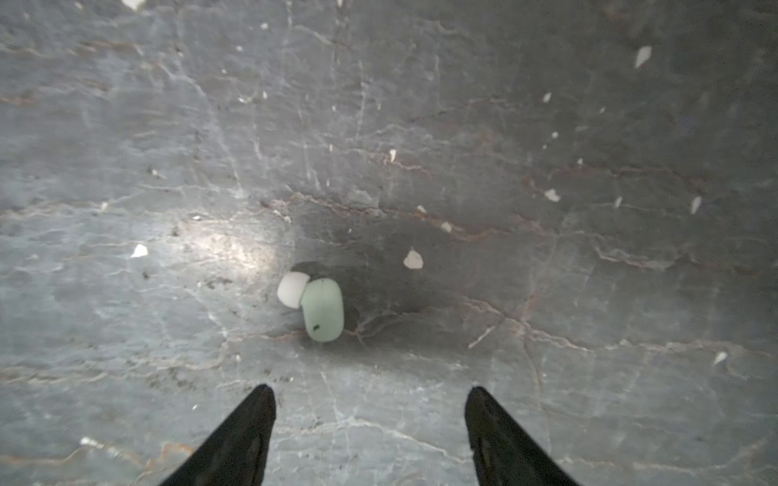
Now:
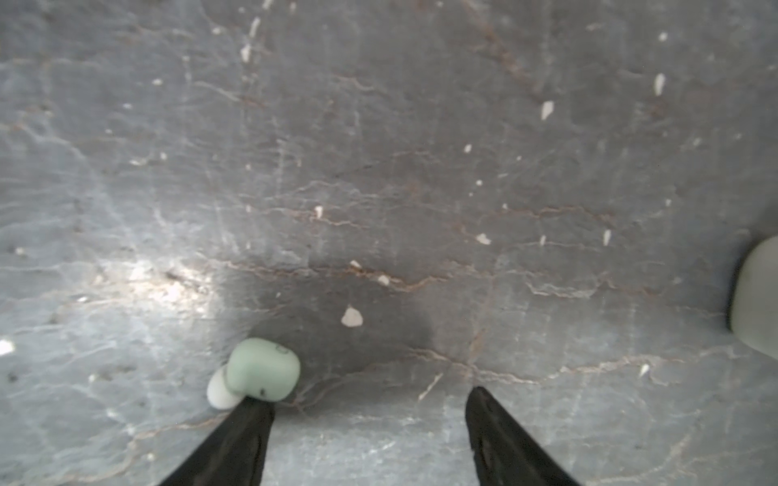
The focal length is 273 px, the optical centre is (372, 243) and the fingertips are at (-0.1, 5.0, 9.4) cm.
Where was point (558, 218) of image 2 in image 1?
[639, 178]
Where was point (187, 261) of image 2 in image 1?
[277, 192]
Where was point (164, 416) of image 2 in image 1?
[250, 325]
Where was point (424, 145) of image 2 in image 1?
[501, 92]
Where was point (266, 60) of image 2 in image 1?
[357, 4]
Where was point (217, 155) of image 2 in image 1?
[309, 96]
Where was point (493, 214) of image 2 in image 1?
[566, 169]
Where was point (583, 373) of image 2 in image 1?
[646, 350]
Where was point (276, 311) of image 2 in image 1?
[347, 245]
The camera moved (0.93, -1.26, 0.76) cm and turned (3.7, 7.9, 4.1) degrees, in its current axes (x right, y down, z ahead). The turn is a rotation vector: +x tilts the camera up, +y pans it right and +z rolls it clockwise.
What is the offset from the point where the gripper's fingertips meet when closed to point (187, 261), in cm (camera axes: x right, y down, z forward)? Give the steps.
In image 1: (277, 192)
Lens distortion: small
Without the rotation = (277, 192) rotated by (-3.7, -7.9, -4.1) degrees = (231, 216)
Shift in y = 216 − 261 = -45 px
Pixels from centre = 216 − 243 = -27 px
Depth = (focal length × move down − pixels from centre × move ahead) ÷ shift = (273 × (-1.26) − (-27) × 0.76) ÷ (-45) = (-343.98 − (-20.52)) ÷ (-45) = -323.46 ÷ (-45) = 7.2 cm
Right of the camera = (x − centre x) × depth ÷ focal length = (187 − 372) × 7.2 ÷ 273 = -4.9 cm
Down from the camera = (y − centre y) × depth ÷ focal length = (261 − 243) × 7.2 ÷ 273 = 0.5 cm
From the fingertips = (right, down, depth) − fingertips = (-4.9, 0.5, 7.2) − (-0.1, 5.0, 9.4) = (-4.8, -4.5, -2.2) cm
Would closing now pinch that exact spot? no
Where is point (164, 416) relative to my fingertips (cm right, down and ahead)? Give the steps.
In image 1: (250, 325)
Lens distortion: small
Without the rotation = (250, 325) rotated by (-3.7, -7.9, -4.1) degrees = (206, 363)
Shift in y = 363 − 416 = -53 px
Pixels from centre = 363 − 243 = 120 px
Depth = (focal length × move down − pixels from centre × move ahead) ÷ shift = (273 × (-1.26) − 120 × 0.76) ÷ (-53) = (-343.98 − 91.2) ÷ (-53) = -435.18 ÷ (-53) = 8.2 cm
Right of the camera ≈ -6.3 cm
Down from the camera ≈ 4.9 cm
From the fingertips = (right, down, depth) − fingertips = (-6.3, 4.9, 8.2) − (-0.1, 5.0, 9.4) = (-6.2, -0.1, -1.2) cm
Would closing now pinch that exact spot? no
